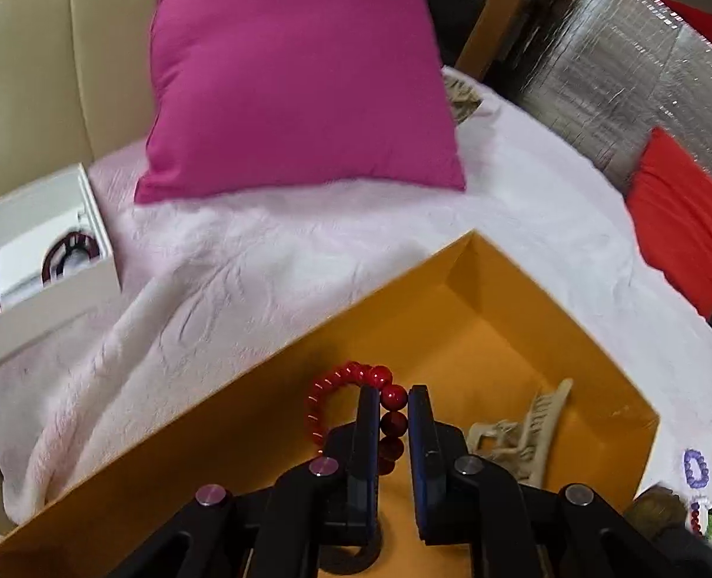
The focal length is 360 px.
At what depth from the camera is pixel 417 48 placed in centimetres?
35.1

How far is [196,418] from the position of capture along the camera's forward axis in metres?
0.141

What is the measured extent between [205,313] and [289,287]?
6.6cm

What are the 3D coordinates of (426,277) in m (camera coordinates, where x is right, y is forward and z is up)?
(0.047, 0.238, 0.008)

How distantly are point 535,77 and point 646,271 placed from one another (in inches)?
24.48

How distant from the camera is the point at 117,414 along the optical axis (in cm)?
17.1

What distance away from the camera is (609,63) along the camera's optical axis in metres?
0.638

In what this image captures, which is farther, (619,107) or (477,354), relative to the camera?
(619,107)

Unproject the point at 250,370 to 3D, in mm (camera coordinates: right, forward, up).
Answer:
(-46, 150, -35)

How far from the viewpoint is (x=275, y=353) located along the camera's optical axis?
0.157 m

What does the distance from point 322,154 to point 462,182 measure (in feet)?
0.724

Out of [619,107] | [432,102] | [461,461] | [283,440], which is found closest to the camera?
[461,461]

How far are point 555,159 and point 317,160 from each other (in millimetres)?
436

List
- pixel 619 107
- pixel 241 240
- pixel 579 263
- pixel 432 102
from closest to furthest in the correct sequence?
pixel 241 240
pixel 432 102
pixel 579 263
pixel 619 107

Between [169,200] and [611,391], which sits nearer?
[611,391]

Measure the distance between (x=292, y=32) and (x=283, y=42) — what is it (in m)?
0.014

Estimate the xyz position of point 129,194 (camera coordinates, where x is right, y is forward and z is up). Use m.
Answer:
(-0.206, 0.272, 0.086)

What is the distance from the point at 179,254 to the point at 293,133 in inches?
5.54

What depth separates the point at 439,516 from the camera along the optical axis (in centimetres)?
6.4

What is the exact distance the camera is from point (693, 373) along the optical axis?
34.8 cm

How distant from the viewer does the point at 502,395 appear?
0.754 ft

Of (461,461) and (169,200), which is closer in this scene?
(461,461)

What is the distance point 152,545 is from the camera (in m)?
0.049
